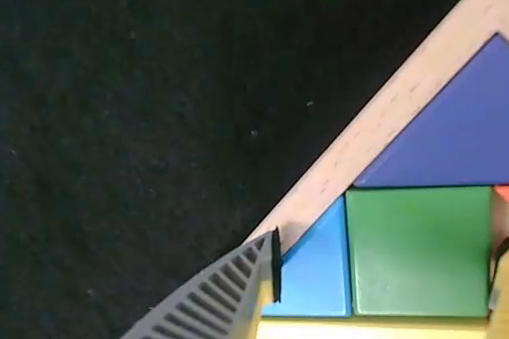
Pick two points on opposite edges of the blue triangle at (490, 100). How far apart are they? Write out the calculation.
Physical size ≈ 3.4 cm
Edge pixels: (489, 41), (492, 184)
Apparent size = √((492 - 489)² + (184 - 41)²) = 143 px
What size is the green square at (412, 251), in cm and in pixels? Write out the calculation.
Physical size ≈ 3.6 cm
Edge pixels: (350, 251), (489, 251)
Apparent size = 489 - 350 = 139 px
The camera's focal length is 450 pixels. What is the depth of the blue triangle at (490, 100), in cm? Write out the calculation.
Distance = focal length · physical size / apparent size = 450 · 3.4 / 143 = 10.7 cm
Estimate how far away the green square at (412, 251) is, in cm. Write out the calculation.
Distance = focal length · physical size / apparent size = 450 · 3.6 / 139 = 11.7 cm
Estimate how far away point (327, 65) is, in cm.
11.3
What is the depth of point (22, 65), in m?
0.125
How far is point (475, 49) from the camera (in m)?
0.105
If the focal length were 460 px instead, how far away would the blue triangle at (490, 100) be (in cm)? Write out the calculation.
Distance = focal length · physical size / apparent size = 460 · 3.4 / 143 = 10.9 cm
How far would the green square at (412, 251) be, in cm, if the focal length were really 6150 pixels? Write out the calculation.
Distance = focal length · physical size / apparent size = 6150 · 3.6 / 139 = 159.3 cm
